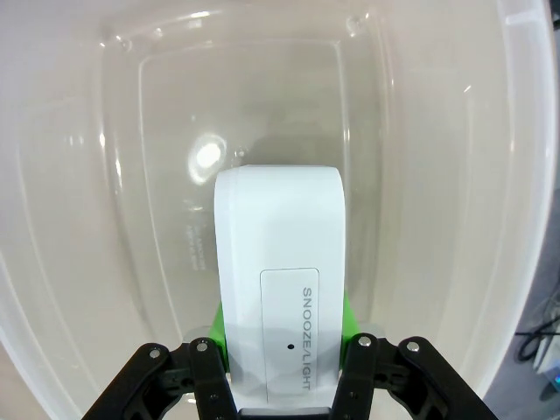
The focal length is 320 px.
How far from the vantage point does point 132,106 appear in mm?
163

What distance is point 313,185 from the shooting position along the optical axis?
104mm

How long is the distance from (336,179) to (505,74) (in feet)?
0.512

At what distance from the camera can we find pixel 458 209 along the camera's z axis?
0.184 meters

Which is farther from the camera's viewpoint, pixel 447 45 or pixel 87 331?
pixel 87 331

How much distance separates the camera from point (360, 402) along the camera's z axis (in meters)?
0.077

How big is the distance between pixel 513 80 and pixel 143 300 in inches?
11.55

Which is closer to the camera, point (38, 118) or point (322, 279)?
point (322, 279)

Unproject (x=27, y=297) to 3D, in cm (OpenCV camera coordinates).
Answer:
(-22.1, 7.0, 20.9)

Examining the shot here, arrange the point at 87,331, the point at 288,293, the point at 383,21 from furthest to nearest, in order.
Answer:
the point at 87,331 > the point at 383,21 > the point at 288,293

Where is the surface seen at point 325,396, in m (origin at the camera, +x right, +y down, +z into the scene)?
(0.018, 0.073, 0.115)

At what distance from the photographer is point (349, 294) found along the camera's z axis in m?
0.202

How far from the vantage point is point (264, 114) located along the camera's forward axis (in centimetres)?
16.6

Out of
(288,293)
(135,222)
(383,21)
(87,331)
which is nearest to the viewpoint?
(288,293)

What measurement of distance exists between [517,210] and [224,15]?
23.0 cm

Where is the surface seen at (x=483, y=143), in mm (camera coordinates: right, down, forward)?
(128, -47, 169)

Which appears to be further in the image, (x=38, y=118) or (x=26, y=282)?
(x=26, y=282)

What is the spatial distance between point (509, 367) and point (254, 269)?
2.166 m

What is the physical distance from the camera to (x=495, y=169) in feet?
0.573

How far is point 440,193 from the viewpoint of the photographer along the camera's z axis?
18.1cm

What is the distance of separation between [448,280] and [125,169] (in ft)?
0.739

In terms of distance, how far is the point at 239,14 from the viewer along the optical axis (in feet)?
0.483

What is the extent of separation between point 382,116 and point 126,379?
0.172m
